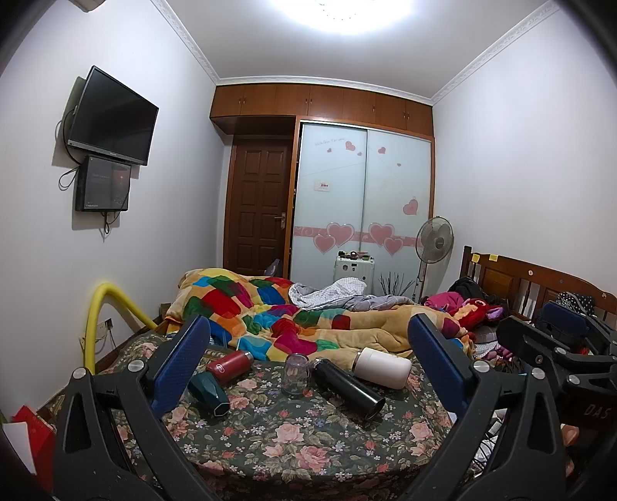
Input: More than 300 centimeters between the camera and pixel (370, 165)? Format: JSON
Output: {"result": false}
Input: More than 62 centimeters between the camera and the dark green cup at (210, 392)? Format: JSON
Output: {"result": false}
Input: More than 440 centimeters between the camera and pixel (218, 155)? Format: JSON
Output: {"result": false}
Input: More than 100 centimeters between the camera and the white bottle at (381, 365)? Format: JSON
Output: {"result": false}
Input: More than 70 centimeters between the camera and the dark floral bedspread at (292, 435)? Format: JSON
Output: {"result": false}
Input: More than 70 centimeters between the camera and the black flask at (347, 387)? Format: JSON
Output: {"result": false}
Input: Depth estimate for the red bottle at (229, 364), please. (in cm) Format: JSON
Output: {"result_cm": 49.4}
